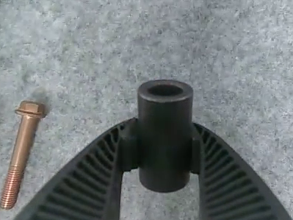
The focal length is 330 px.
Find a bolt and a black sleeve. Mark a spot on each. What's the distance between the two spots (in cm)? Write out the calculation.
Bolt: pixel (21, 153), depth ≈ 23.6 cm
Black sleeve: pixel (164, 120), depth ≈ 10.6 cm
Difference in the image plane ≈ 11.6 cm
Depth difference = 23.6 − 10.6 = 13.0 cm
Distance = √(difference in the image plane² + depth difference²) = √(11.6² + 13.0²) = 17.4 cm
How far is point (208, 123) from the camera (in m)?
0.232
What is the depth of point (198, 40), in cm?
24.5
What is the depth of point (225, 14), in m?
0.247
